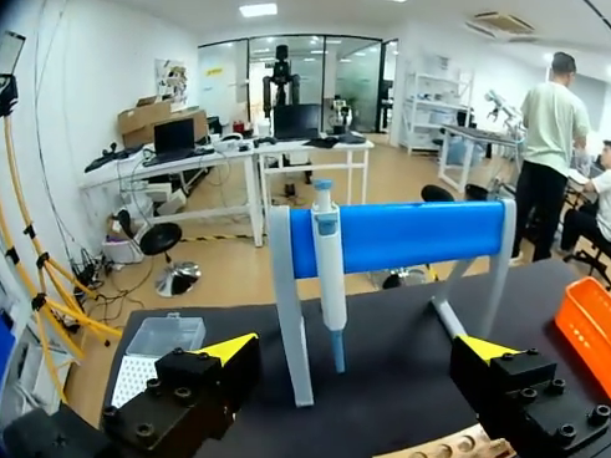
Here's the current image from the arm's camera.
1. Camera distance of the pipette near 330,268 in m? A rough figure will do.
0.2
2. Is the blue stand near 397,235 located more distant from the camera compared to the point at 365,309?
no
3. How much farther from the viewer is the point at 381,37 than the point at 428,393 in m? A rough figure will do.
4.1
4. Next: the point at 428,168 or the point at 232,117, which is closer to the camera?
point at 428,168
